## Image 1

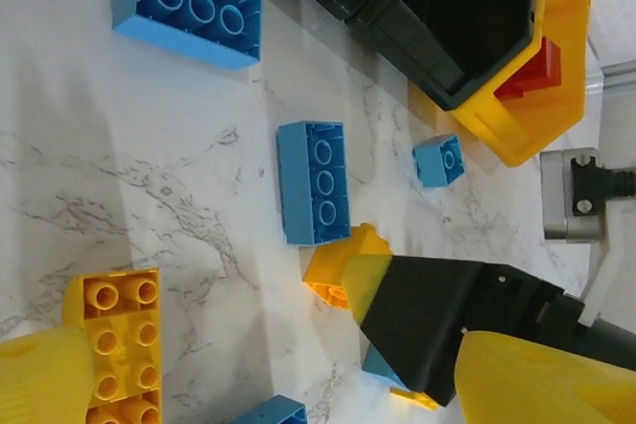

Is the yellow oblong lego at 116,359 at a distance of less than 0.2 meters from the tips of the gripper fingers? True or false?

True

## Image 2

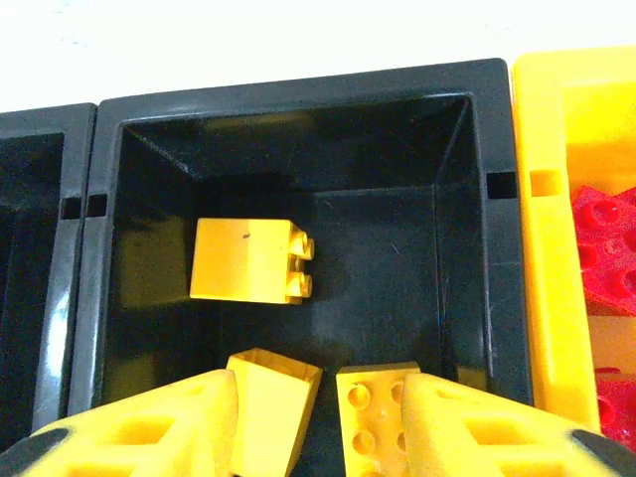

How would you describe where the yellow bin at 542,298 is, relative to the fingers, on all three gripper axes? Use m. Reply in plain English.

The displacement from the fingertips to the yellow bin at 542,298 in the end-effector frame is 0.050 meters to the right, 0.023 meters up and 0.006 meters forward.

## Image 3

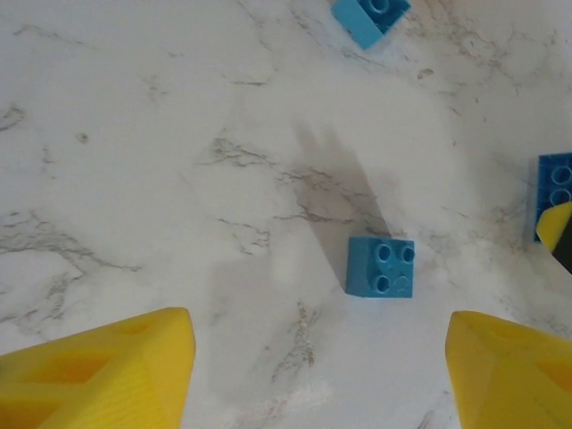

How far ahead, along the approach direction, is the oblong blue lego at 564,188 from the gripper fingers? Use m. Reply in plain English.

The fingertips would draw even with the oblong blue lego at 564,188 after a forward move of 0.183 meters.

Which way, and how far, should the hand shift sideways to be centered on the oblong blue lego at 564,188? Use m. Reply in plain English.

The sideways correction needed to align the end effector with the oblong blue lego at 564,188 is 0.168 meters to the right.

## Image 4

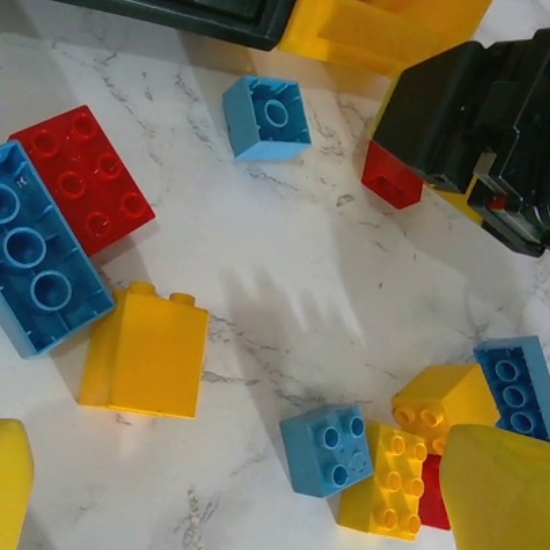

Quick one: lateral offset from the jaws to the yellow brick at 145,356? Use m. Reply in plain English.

The lateral shift required before the jaws line up with the yellow brick at 145,356 is 0.030 meters to the left.

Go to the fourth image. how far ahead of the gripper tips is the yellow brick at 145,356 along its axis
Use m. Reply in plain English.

Ignoring sideways offset, the yellow brick at 145,356 is ahead of the fingertips along the approach axis by 0.071 meters.

